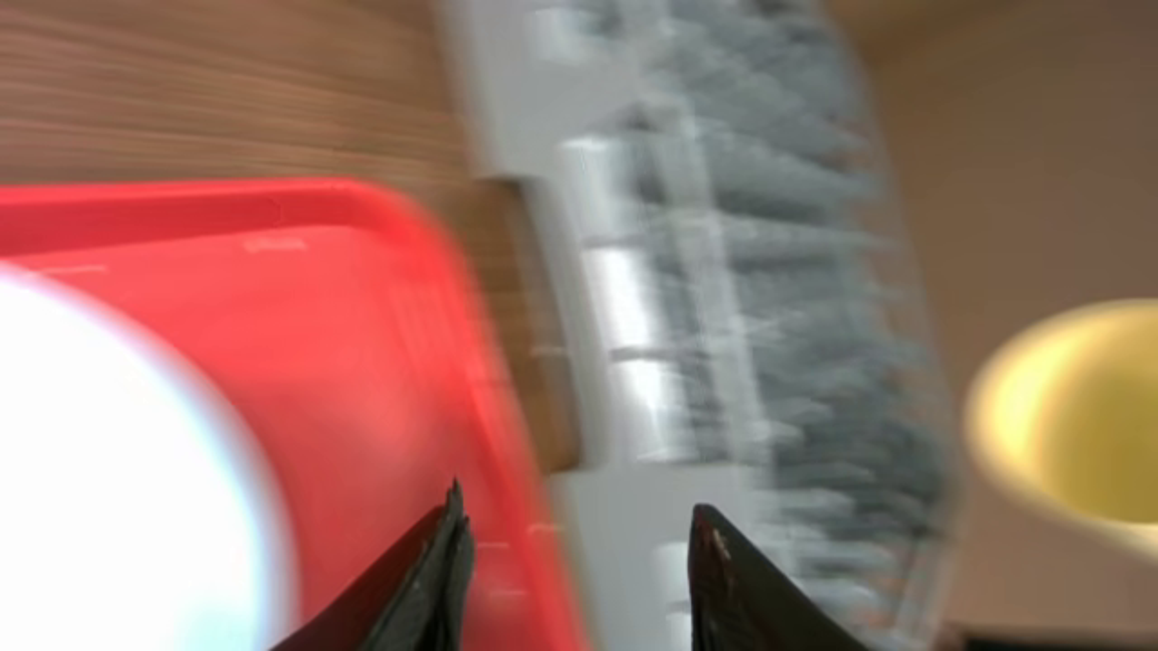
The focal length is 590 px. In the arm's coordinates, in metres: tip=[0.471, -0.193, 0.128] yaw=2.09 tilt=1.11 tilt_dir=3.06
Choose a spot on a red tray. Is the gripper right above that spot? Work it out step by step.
Red tray: pixel (295, 279)
Where the gripper would land: (270, 539)
Gap right in the picture ≈ 0.000 m
Gap up in the picture ≈ 0.088 m
Picture right, in the arm's axes = (cos(yaw), sin(yaw)) = (cos(2.09), sin(2.09)) = (-0.496, 0.868)
Picture up, in the arm's axes = (-sin(yaw), cos(yaw)) = (-0.868, -0.496)
Move = gap right · picture right + gap up · picture up = 0.000 · (-0.496, 0.868) + 0.088 · (-0.868, -0.496) = (-0.076, -0.044) m
New position = tip + move = (0.471, -0.193) + (-0.076, -0.044) = (0.395, -0.237) m
Length of the move = √((-0.076)² + (-0.044)²) = 0.088 m
Lined up (within 0.02 m)? 0.088 ≥ 0.02, so no
